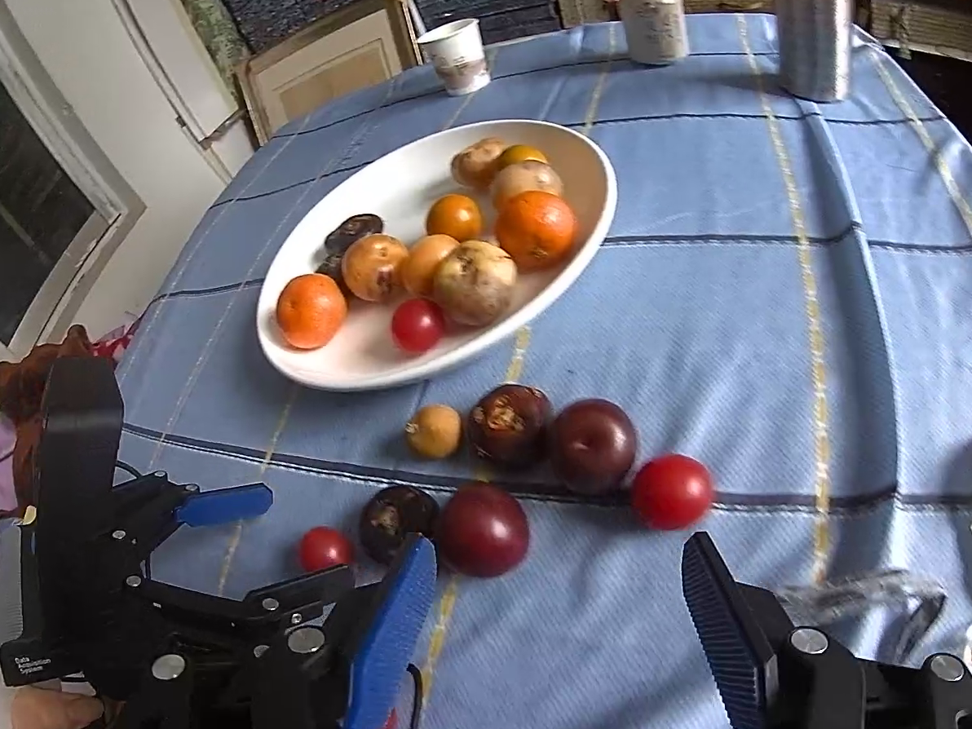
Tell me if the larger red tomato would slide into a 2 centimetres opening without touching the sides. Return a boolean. False
